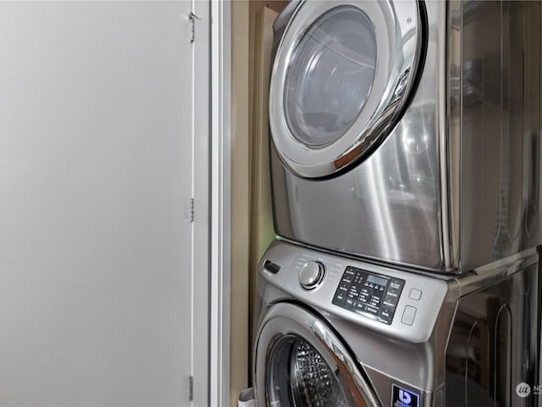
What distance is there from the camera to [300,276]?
106cm

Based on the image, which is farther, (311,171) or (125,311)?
(125,311)

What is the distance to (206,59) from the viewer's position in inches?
56.4

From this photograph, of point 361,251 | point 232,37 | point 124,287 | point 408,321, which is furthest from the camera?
point 232,37

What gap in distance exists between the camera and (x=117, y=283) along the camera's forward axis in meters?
1.21

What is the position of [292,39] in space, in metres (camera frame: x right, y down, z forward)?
(0.08, -0.58, 1.19)

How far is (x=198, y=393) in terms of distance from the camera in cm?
145

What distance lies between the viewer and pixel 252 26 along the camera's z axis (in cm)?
154

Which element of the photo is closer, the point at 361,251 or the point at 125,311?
the point at 361,251

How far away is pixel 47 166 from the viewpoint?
3.43ft

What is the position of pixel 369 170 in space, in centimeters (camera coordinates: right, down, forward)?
(27, -9, 90)

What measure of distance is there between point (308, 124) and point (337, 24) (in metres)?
0.33

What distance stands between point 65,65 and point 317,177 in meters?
0.86

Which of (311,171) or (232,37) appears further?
(232,37)

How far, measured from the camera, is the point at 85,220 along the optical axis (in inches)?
44.2

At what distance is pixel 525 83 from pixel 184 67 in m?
1.20

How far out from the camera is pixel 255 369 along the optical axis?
1.23m

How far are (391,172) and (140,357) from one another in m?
1.12

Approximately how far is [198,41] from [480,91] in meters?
1.08

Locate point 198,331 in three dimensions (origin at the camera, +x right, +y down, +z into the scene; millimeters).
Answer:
(-310, 548, 1457)

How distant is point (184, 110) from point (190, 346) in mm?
985

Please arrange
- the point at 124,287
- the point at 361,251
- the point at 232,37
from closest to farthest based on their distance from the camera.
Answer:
the point at 361,251, the point at 124,287, the point at 232,37

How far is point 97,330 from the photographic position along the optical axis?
46.1 inches
